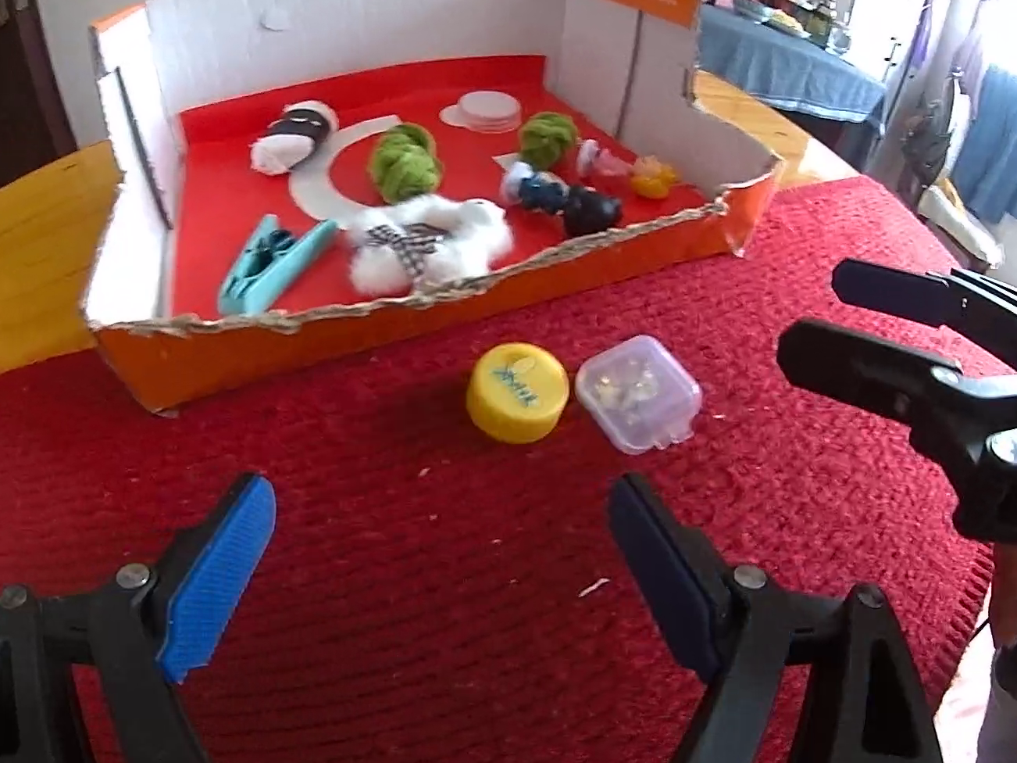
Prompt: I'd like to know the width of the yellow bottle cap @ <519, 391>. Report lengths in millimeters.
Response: ~29 millimeters

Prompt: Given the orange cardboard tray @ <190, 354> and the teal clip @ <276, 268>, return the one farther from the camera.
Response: the teal clip

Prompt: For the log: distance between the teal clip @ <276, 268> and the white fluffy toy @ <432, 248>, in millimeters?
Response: ~55 millimeters

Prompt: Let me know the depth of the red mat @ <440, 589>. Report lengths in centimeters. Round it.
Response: ~11 centimeters

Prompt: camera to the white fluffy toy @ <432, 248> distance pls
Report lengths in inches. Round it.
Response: ~6 inches

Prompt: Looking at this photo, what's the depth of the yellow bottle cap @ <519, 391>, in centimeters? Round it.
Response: ~14 centimeters

